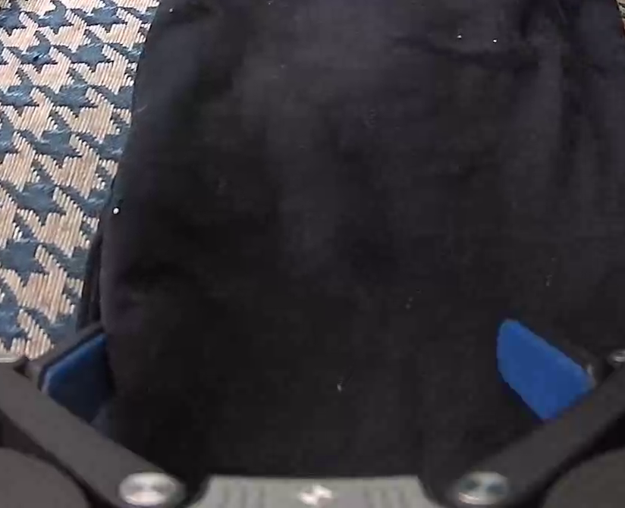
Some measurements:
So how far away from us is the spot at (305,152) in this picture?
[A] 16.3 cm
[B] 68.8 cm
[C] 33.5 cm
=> [A] 16.3 cm
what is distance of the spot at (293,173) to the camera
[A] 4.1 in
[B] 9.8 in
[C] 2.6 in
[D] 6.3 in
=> [D] 6.3 in
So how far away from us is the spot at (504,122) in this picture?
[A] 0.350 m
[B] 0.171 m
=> [B] 0.171 m
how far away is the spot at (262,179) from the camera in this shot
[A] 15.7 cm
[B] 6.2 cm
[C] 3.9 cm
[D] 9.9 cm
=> [A] 15.7 cm
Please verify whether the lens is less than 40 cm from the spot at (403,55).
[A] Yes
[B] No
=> [A] Yes
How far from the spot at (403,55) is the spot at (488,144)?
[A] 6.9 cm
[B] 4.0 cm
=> [B] 4.0 cm
